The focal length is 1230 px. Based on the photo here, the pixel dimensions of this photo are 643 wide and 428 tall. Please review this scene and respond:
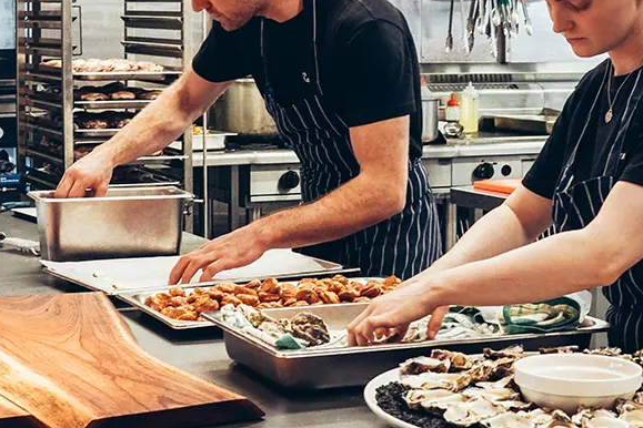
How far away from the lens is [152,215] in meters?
2.94

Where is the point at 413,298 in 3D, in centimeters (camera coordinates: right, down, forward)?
(13, 12, 176)

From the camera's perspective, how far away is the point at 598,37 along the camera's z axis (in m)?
1.99

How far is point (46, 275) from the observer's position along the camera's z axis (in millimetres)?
2787

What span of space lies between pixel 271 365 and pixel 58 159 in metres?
2.49

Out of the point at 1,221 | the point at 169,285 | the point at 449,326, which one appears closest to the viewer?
the point at 449,326

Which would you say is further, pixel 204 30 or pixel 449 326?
pixel 204 30

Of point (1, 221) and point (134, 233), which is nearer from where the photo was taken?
point (134, 233)

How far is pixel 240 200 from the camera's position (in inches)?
212

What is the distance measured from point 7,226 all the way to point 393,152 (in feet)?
4.35

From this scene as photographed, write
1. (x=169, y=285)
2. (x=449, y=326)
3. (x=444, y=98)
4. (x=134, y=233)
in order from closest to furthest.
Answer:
(x=449, y=326)
(x=169, y=285)
(x=134, y=233)
(x=444, y=98)

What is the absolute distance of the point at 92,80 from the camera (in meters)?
4.19

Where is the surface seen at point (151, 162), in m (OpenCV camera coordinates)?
(-0.62, -0.19, 4.51)

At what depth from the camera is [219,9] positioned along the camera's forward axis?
2.81 metres

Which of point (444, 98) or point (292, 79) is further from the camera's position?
point (444, 98)

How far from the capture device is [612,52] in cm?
210

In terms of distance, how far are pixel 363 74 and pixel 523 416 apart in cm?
142

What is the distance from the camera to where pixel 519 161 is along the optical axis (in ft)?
19.4

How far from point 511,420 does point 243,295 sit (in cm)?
92

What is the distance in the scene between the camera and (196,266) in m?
2.46

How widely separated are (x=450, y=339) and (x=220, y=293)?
1.92 feet

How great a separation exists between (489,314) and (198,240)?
1463 millimetres

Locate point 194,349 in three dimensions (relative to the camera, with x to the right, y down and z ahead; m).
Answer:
(-0.21, 0.23, 2.07)
